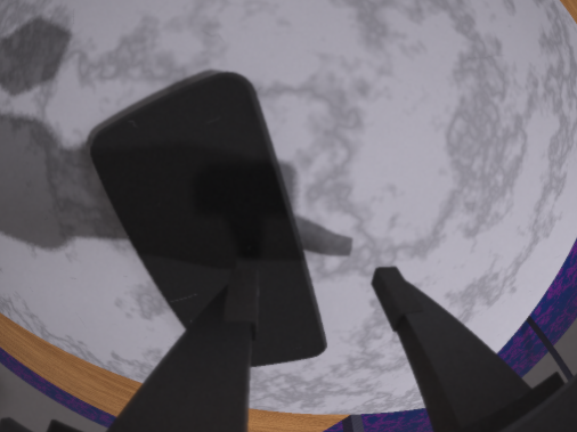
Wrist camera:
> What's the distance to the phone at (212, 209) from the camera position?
Looks like 89 mm.
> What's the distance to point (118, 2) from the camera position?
Looks like 60 mm.
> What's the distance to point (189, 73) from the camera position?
Looks like 77 mm.
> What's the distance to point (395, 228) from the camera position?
Looks like 106 mm.
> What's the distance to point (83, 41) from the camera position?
Looks like 64 mm.
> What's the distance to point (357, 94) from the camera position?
Looks like 83 mm.
